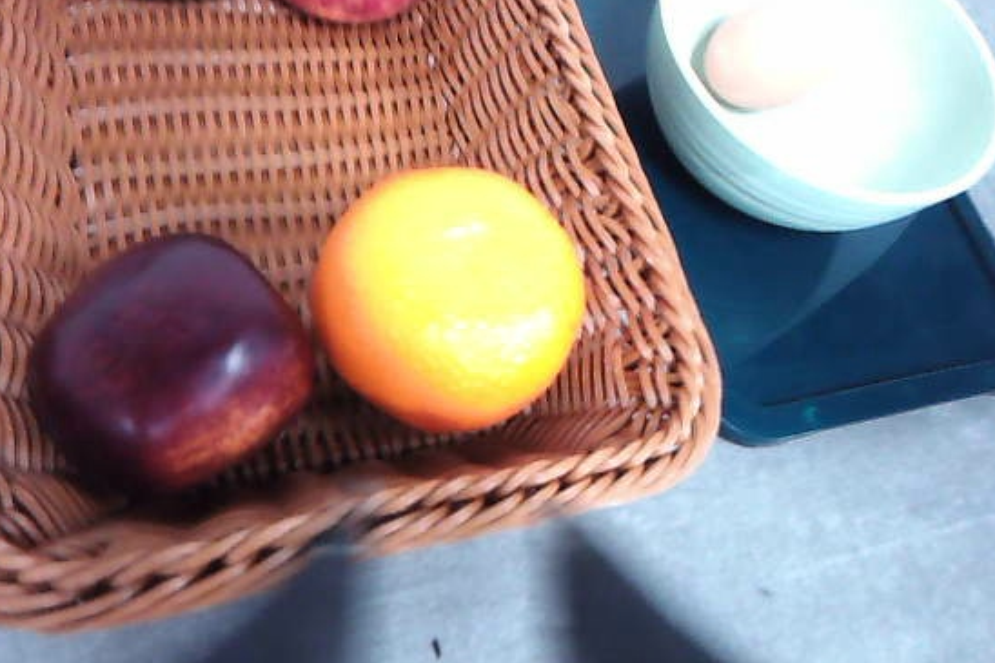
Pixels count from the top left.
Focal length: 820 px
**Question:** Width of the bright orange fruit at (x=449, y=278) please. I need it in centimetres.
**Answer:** 7.3 cm

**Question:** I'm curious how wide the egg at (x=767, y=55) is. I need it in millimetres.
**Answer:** 62 mm

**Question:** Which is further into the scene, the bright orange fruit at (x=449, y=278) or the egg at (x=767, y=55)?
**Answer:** The egg

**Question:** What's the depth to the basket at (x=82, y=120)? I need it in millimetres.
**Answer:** 272 mm

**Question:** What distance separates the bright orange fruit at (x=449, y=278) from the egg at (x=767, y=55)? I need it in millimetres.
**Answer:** 224 mm

